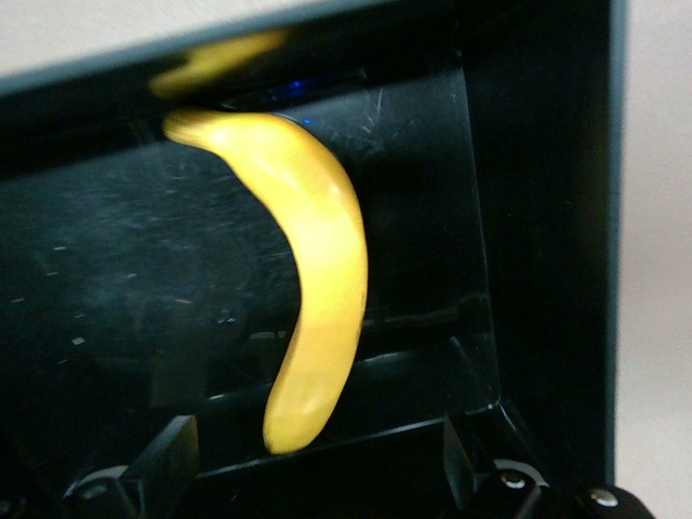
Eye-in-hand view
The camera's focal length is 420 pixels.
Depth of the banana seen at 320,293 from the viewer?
It's 19.3 cm away.
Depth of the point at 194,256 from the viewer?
It's 22.1 cm away.
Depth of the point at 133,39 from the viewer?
It's 18.4 cm away.
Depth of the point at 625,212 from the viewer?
It's 23.0 cm away.
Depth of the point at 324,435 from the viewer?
It's 27.0 cm away.
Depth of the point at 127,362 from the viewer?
It's 24.0 cm away.
